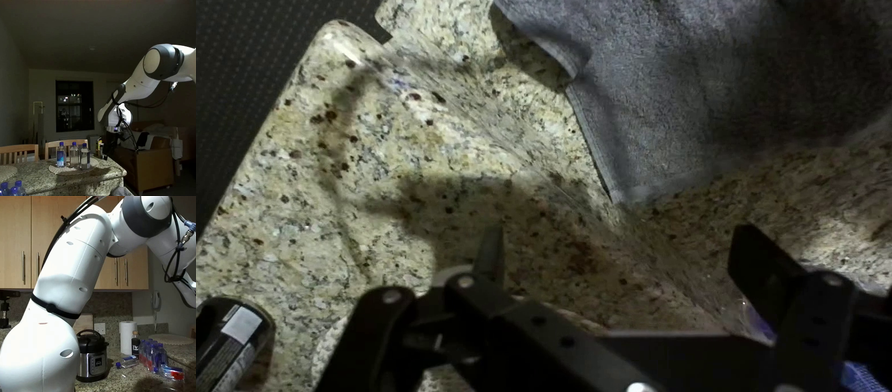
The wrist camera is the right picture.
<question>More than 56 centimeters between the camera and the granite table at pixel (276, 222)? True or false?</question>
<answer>false</answer>
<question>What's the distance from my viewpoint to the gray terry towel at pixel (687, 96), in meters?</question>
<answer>0.35 meters</answer>
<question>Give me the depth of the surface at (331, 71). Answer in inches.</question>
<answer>10 inches</answer>
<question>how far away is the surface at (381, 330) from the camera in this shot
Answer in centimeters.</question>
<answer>9 centimeters</answer>
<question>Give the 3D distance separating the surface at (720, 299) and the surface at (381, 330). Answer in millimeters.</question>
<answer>461 millimeters</answer>
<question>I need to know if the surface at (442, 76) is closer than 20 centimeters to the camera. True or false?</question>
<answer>false</answer>
